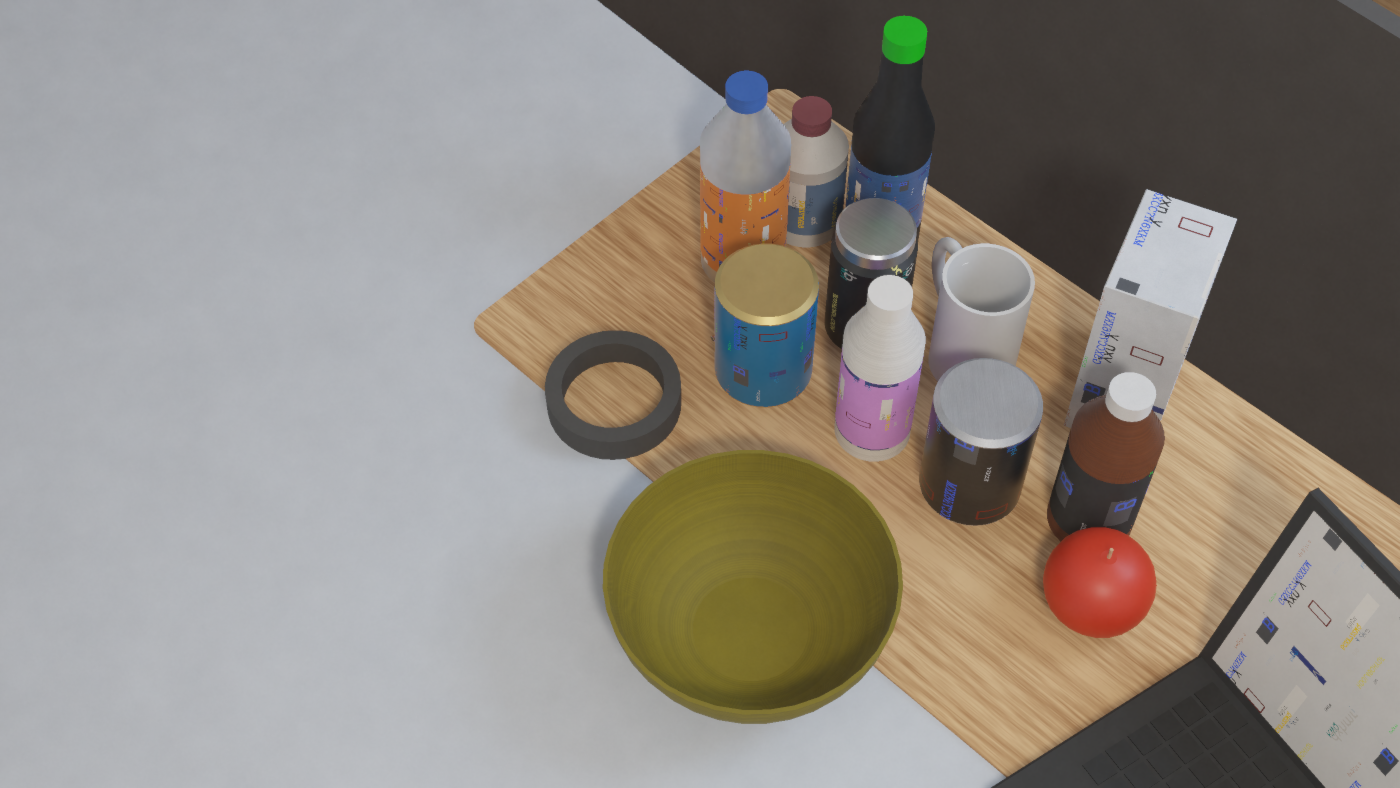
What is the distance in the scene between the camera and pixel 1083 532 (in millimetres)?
1192

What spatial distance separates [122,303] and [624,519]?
18.86 inches

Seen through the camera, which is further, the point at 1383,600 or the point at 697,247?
the point at 697,247

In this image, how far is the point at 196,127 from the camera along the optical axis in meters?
1.492

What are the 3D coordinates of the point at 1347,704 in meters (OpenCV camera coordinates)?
(0.398, 0.191, 1.086)

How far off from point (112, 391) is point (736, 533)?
49.1cm

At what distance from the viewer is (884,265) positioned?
125.7cm

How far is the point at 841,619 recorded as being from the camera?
120.6 cm

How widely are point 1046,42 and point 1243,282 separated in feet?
0.972

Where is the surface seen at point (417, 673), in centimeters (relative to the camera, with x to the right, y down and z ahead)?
(-19.2, 19.0, 120.3)

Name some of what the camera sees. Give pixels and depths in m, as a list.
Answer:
- box [1153, 298]: 1.167 m
- jar [866, 256]: 1.252 m

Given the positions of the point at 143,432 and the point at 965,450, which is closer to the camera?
the point at 965,450

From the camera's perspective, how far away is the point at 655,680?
3.644 feet

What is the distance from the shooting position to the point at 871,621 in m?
1.181

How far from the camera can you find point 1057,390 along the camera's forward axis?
1.331 m

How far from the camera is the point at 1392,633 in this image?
3.391 feet

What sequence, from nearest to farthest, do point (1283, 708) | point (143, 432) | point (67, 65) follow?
point (1283, 708) < point (143, 432) < point (67, 65)

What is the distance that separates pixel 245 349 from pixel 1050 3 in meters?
0.813
